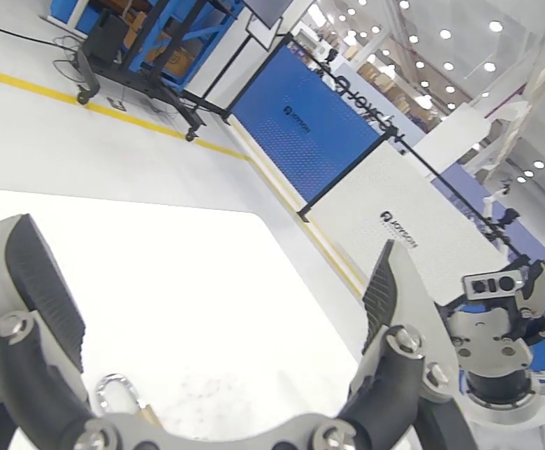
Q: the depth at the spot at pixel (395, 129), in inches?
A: Around 126.4in.
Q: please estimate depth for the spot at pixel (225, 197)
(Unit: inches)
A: Around 99.7in.
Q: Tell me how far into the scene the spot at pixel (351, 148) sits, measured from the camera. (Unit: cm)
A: Around 340.0cm.
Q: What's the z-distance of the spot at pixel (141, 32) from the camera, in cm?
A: Around 210.9cm.
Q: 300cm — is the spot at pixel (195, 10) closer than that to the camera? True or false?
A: True.
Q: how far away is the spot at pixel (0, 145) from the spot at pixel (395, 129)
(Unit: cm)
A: Around 304.2cm.
